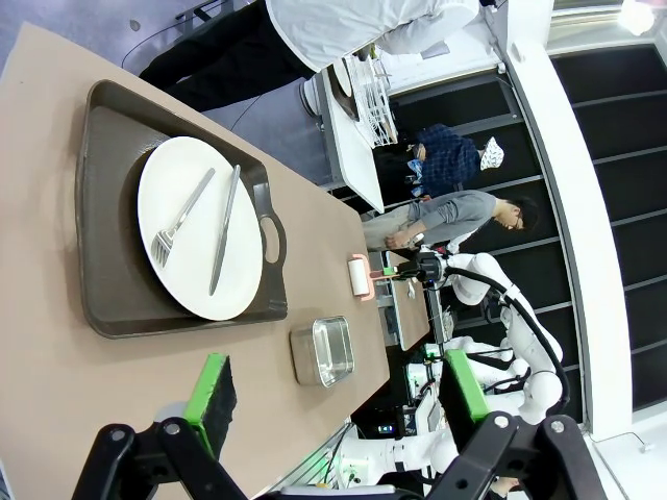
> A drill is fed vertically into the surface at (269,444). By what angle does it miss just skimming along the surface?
Approx. 90°.
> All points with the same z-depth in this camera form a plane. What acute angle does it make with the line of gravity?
Approx. 20°.
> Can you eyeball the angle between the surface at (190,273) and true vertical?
Approx. 87°.
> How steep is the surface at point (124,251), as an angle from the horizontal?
Approx. 1°.
